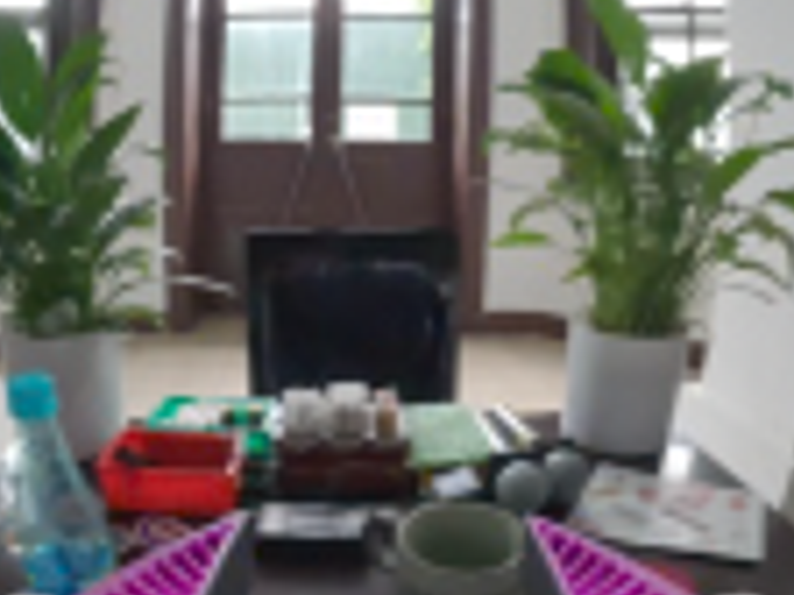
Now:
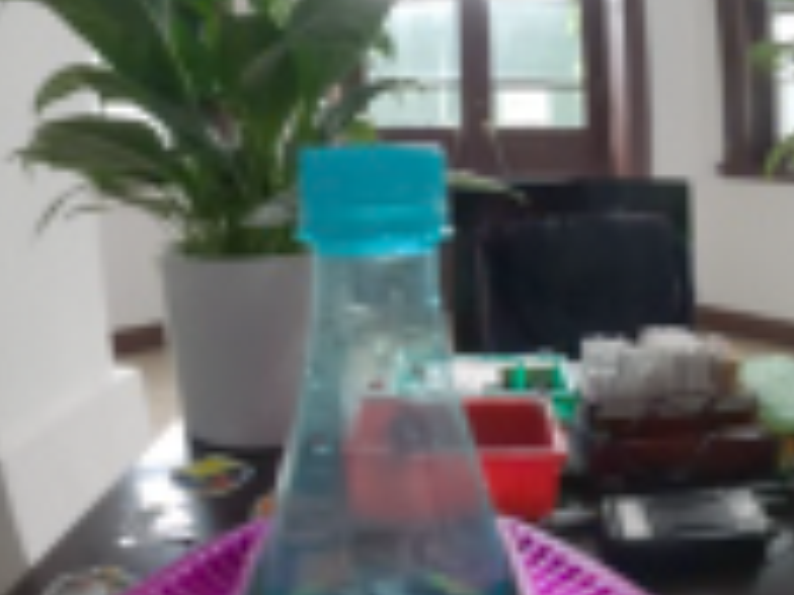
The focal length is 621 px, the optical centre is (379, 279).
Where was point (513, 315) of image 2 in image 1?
[289, 347]
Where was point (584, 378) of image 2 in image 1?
[277, 420]
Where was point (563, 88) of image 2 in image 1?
[411, 103]
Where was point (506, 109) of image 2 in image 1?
[354, 123]
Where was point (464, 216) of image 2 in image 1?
[255, 262]
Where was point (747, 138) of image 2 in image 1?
hidden
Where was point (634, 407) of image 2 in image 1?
[304, 443]
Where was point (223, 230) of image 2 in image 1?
[36, 313]
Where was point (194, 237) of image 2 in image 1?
[19, 317]
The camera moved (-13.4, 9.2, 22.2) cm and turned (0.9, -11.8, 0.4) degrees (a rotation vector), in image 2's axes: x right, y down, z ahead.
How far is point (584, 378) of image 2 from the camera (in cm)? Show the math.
Same point in image 1: (277, 420)
Lens distortion: too large to triangulate
Depth ≈ 46.2 cm
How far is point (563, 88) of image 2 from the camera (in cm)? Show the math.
Same point in image 1: (411, 103)
Lens distortion: too large to triangulate
Depth ≈ 348.6 cm
